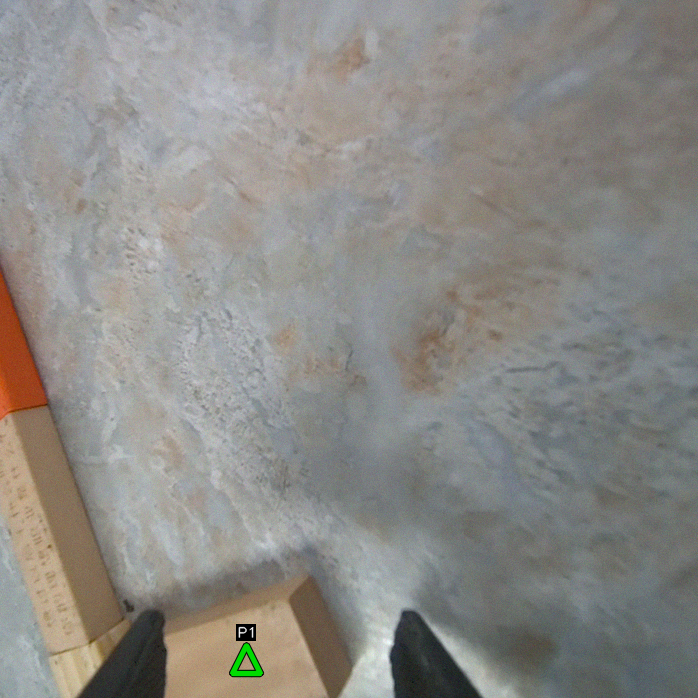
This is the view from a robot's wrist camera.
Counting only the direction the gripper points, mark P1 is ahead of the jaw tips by 1.0 centimeters.
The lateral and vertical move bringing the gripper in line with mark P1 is 1.0 centimeters to the left and 2.3 centimeters down.
